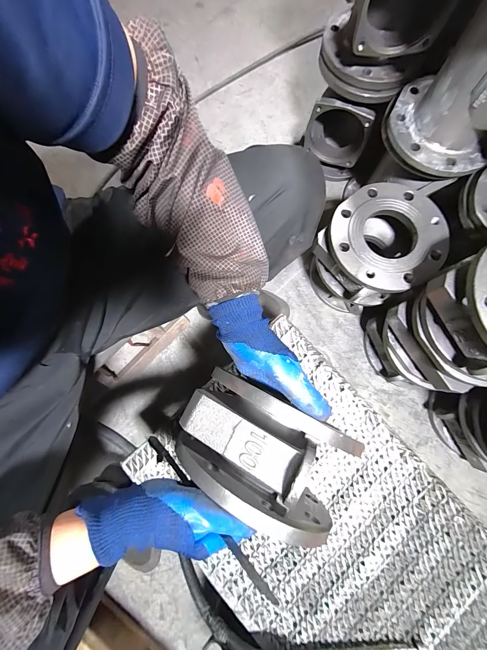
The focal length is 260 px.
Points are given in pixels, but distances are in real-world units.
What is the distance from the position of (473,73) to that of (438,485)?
63.5 cm

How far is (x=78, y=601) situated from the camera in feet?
1.04

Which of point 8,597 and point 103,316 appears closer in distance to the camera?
point 8,597

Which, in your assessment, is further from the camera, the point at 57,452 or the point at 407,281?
the point at 407,281

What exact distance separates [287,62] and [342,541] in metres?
1.26

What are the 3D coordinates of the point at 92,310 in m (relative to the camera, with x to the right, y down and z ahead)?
(-0.192, -0.019, 0.334)

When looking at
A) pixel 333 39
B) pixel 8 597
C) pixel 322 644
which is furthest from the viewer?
pixel 333 39

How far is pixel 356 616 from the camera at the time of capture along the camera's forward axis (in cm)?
41.5

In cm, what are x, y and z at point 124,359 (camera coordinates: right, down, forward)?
(-31.5, 9.1, 69.8)

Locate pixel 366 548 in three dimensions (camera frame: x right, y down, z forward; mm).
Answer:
(202, 367, 432)

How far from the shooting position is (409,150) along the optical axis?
48.3 cm

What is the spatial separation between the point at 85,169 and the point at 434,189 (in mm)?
953

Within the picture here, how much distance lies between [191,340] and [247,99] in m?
0.77

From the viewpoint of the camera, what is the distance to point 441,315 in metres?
0.41

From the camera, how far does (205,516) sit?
24.4 cm

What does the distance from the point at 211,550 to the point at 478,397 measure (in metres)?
0.55

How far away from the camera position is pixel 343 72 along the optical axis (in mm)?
514

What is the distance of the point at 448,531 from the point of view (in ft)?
1.40

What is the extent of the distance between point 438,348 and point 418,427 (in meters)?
0.32

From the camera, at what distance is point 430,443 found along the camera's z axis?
24.94 inches

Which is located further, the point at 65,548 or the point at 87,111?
the point at 65,548

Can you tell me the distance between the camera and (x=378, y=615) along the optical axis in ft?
1.35

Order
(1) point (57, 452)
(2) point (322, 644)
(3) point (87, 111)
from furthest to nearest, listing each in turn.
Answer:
(2) point (322, 644)
(1) point (57, 452)
(3) point (87, 111)
